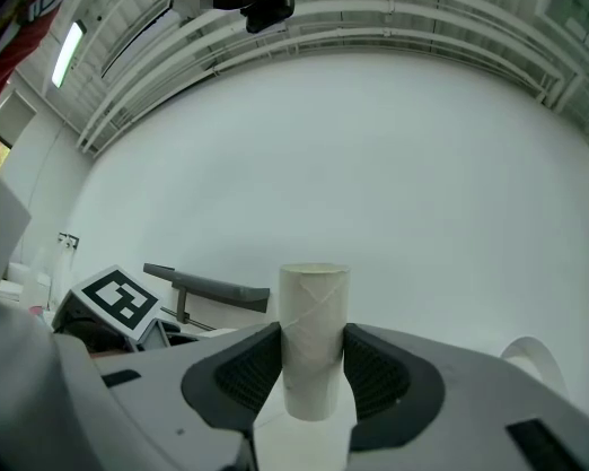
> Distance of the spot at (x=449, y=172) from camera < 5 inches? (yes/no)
no
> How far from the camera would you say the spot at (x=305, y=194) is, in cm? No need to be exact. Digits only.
37
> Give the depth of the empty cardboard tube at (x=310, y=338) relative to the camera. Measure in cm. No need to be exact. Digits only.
9
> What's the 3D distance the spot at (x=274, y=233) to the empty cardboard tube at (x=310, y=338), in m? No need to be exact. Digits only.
0.29
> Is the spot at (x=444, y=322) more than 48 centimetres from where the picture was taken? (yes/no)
no
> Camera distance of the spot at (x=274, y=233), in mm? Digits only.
365
